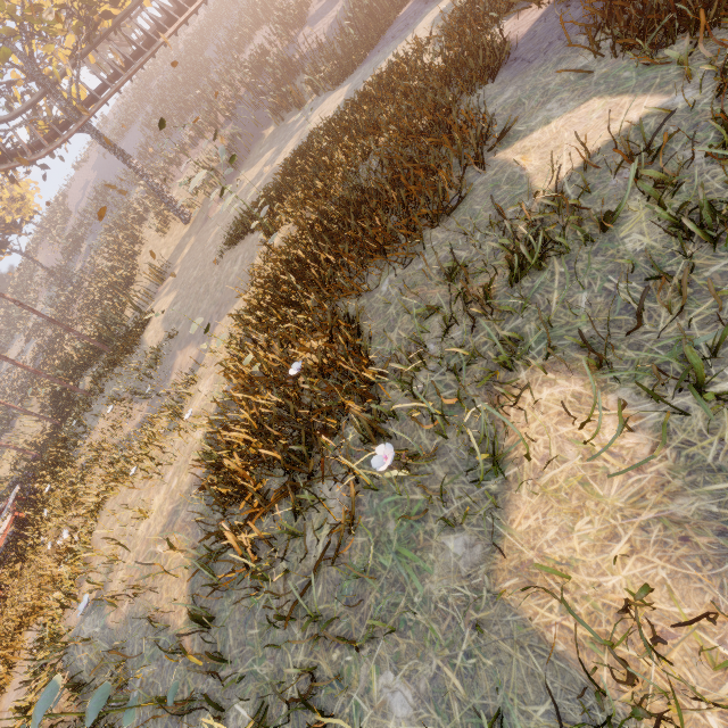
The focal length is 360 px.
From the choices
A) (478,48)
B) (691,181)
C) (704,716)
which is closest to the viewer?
(704,716)

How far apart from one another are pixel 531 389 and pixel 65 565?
31.9 feet

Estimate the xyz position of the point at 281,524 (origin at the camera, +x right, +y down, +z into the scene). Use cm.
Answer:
(-79, 154, 348)

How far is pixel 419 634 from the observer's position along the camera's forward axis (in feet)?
7.33

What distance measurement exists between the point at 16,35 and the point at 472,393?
22.3 metres

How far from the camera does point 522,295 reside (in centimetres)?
309

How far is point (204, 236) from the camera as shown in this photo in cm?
1831

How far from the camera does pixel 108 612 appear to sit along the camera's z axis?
488 centimetres

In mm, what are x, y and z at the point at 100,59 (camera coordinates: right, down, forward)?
(-33753, -39002, 46656)

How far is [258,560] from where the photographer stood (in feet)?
11.3

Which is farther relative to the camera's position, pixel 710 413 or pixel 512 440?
pixel 512 440

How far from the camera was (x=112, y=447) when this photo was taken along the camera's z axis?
10.7 m

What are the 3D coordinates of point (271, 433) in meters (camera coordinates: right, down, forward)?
(-1.04, 0.78, 4.08)

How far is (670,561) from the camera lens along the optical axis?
5.57 feet

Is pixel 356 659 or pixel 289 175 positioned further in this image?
pixel 289 175

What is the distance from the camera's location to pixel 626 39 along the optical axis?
3.67 metres

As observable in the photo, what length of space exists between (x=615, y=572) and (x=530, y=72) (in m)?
6.37

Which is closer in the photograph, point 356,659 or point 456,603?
point 456,603

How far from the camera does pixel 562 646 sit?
178 centimetres

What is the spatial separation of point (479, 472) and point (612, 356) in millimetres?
1146

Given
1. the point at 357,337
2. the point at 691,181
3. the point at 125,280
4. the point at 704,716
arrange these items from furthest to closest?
the point at 125,280 → the point at 357,337 → the point at 691,181 → the point at 704,716

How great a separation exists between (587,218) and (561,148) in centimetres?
127

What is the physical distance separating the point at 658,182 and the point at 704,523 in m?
2.27
